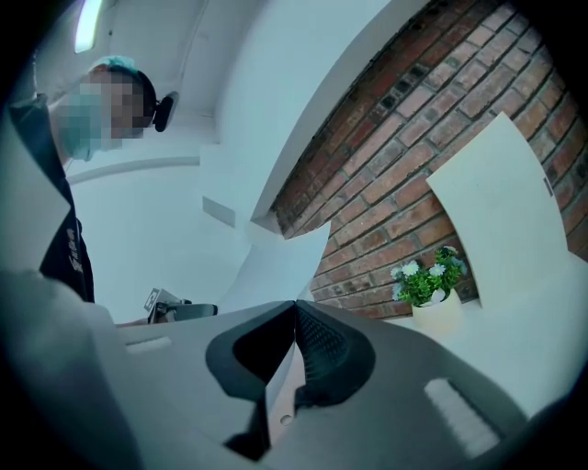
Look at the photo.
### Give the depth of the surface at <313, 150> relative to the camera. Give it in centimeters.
49.9

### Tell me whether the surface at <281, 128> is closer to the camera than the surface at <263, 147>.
Yes

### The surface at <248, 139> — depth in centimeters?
58.3

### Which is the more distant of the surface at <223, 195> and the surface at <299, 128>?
surface at <223, 195>

